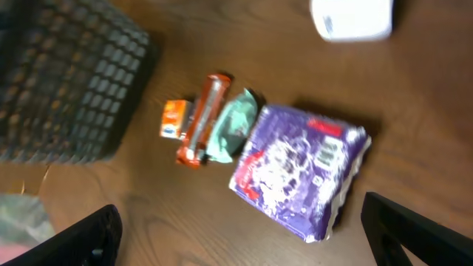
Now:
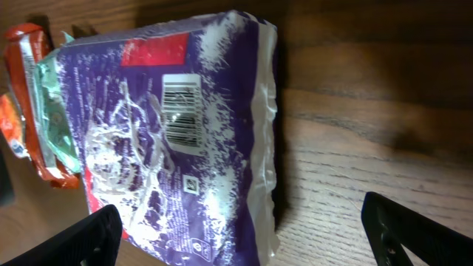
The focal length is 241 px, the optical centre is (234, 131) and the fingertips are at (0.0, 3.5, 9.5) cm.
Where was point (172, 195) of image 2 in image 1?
[304, 182]
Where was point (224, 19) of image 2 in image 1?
[359, 129]
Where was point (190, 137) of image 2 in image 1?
[327, 162]
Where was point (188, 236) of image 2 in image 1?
[302, 203]
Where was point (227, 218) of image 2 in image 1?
[326, 200]
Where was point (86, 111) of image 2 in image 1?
[272, 133]
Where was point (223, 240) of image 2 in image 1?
[320, 210]
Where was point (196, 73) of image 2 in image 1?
[342, 142]
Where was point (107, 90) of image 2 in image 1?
[293, 130]
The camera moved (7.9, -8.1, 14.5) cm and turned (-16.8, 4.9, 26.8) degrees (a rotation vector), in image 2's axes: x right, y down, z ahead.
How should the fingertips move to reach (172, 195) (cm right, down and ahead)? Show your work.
Same point in image 1: (304, 182)
Lens distortion: small
Without the rotation = (304, 182) rotated by (16.8, -4.9, -26.8) degrees = (282, 81)
Parallax in y = 81 − 195 = -114 px
Pixels from centre = 81 − 131 = -50 px
Depth = (focal length × move down − pixels from centre × move ahead) / parallax = (241 × (-8.1) − (-50) × 14.5) / (-114) = (-1952.1 − (-725)) / (-114) = -1227.1 / (-114) = 10.8 cm
Right of the camera = (x − centre x) × depth / focal length = (172 − 234) × 10.8 / 241 = -2.8 cm
Down from the camera = (y − centre y) × depth / focal length = (195 − 131) × 10.8 / 241 = 2.9 cm
From the fingertips = (right, down, depth) − fingertips = (-2.8, 2.9, 10.8) − (0.0, 3.5, 9.5) = (-2.8, -0.6, 1.3) cm
Would closing now pinch that exact spot? maybe
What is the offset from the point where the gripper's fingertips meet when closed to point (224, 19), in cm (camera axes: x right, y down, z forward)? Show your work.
Same point in image 1: (359, 129)
Lens distortion: small
Without the rotation = (359, 129) rotated by (16.8, -4.9, -26.8) degrees = (312, 5)
Parallax in x = 312 − 224 = 88 px
Pixels from centre = 312 − 234 = 78 px
Depth = (focal length × move right − pixels from centre × move ahead) / parallax = (241 × 7.9 − 78 × 14.5) / 88 = (1903.9 − 1131) / 88 = 772.9 / 88 = 8.8 cm
Right of the camera = (x − centre x) × depth / focal length = (224 − 234) × 8.8 / 241 = -0.4 cm
Down from the camera = (y − centre y) × depth / focal length = (19 − 131) × 8.8 / 241 = -4.1 cm
From the fingertips = (right, down, depth) − fingertips = (-0.4, -4.1, 8.8) − (0.0, 3.5, 9.5) = (-0.4, -7.6, -0.7) cm
Would closing now pinch that exact spot? no
